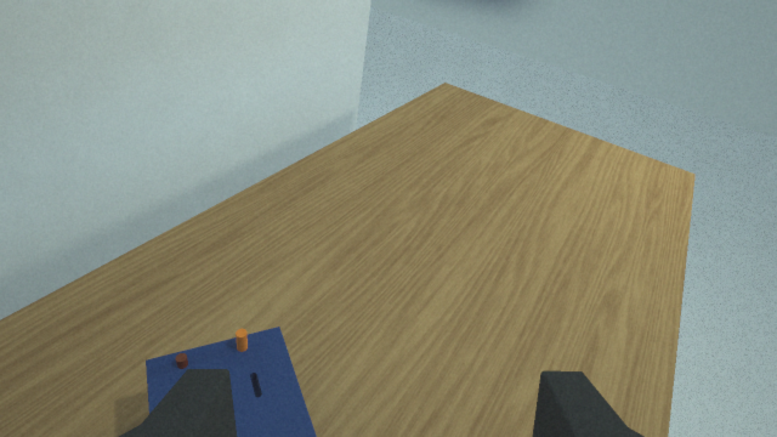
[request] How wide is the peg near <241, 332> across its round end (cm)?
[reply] 0.8
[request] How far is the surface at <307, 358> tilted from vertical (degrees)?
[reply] 90
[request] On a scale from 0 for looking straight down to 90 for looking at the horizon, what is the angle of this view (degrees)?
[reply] 53
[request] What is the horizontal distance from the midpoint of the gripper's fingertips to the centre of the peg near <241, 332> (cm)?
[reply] 17.6
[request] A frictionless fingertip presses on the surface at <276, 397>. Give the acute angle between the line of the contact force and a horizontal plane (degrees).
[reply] 90
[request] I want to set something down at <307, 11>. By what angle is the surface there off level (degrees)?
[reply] 90
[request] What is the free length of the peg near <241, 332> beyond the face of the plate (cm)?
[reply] 1.7
